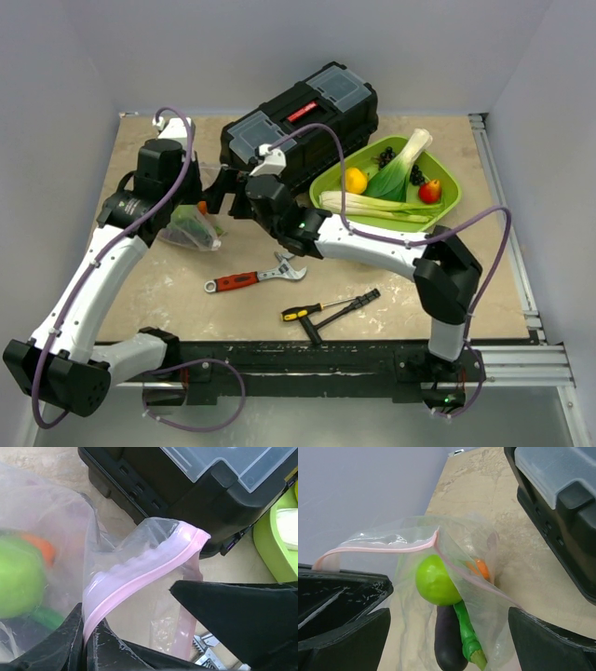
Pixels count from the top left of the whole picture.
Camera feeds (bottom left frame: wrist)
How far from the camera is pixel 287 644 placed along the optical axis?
0.195 metres

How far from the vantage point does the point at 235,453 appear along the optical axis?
8.97 inches

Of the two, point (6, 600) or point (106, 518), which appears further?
point (106, 518)

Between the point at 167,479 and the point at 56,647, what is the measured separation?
20.1cm

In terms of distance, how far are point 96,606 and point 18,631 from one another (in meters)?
0.225

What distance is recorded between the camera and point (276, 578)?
1.477 feet

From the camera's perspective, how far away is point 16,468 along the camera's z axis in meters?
0.381

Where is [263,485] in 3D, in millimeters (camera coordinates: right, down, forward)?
(86, -56, 233)

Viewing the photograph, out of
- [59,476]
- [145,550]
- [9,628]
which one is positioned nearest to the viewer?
[145,550]

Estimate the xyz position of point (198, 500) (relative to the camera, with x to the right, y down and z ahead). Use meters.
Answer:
(0.039, -0.048, 0.242)

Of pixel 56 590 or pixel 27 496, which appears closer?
pixel 56 590

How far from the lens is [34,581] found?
0.282 m

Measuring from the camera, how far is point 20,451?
15.30 inches

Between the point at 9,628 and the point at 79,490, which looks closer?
the point at 9,628

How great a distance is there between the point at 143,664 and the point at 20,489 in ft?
1.184

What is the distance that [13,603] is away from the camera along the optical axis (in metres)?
0.274

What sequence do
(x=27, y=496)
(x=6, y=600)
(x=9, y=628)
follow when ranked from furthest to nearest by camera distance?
(x=27, y=496) → (x=9, y=628) → (x=6, y=600)

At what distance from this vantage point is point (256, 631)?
0.202 metres

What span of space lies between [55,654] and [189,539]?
0.083 meters

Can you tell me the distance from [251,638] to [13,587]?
8.57 inches

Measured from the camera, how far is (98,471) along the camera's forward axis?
307 millimetres

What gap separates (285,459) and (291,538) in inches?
8.51

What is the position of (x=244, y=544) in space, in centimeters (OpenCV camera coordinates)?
(14.2, -2.2, 45.8)
